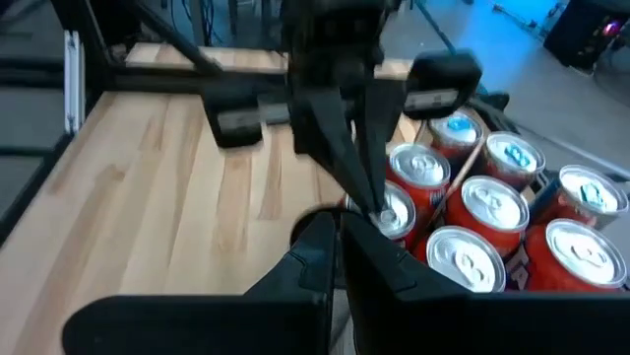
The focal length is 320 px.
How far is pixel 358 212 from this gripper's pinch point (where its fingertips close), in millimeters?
87

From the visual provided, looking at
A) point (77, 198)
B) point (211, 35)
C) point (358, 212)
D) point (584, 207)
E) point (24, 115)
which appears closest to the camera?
point (358, 212)

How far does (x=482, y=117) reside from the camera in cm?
64.8

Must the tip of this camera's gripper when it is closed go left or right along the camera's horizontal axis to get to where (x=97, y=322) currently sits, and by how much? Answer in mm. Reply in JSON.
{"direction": "left", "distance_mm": 34}

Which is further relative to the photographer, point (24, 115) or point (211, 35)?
point (211, 35)

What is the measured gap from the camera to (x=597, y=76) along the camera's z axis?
2.854m

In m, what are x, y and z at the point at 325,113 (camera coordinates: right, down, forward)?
(0.008, -0.038, 0.194)

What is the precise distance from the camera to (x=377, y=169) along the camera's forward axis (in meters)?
0.188

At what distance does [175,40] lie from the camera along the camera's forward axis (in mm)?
528

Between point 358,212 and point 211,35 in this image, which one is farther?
point 211,35

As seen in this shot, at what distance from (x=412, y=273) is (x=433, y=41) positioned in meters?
3.394

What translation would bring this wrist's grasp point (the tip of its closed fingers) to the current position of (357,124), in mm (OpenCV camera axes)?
(19, -52, 100)

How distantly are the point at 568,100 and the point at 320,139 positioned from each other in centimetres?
312.9

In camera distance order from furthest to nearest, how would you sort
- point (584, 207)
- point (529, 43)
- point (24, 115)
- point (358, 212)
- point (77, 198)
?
point (529, 43) → point (24, 115) → point (77, 198) → point (584, 207) → point (358, 212)

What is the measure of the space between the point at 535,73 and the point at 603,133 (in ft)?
2.775

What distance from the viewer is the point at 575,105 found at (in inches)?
97.18

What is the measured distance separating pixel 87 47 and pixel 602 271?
70.8 cm

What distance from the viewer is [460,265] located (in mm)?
213

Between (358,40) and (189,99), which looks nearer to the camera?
(358,40)

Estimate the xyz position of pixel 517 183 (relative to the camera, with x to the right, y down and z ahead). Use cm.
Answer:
(18.3, 0.7, 28.3)

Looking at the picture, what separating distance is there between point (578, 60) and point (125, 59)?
385.6cm

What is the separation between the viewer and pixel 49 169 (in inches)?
17.44

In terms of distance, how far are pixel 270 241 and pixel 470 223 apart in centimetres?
23.8

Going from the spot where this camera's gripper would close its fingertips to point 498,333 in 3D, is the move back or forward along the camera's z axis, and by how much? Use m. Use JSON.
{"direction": "back", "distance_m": 0.074}

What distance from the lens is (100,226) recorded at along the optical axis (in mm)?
390

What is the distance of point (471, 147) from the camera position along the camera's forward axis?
0.299 meters

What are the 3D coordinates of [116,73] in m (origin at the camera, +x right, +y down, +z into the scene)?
(-0.365, -0.192, 0.592)
